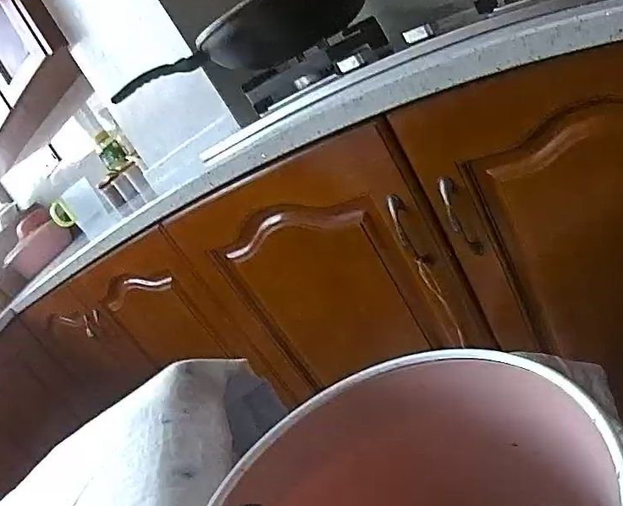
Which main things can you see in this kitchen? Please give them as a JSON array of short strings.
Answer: ["black pan", "gas stove", "speckled countertop", "wooden cabinets", "metal cabinet handles", "pink container with a white rim", "light-coloured cloth", "clear pitcher with a green handle"]
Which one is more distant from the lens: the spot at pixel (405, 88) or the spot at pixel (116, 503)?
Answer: spot at pixel (405, 88)
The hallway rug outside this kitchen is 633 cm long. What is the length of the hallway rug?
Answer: The hallway rug is 633 cm long.
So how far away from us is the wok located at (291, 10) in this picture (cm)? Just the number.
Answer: 78
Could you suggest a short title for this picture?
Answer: Tilted view of a home kitchen
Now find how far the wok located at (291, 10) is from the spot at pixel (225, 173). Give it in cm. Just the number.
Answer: 30
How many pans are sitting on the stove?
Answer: There is one pan on the stove.
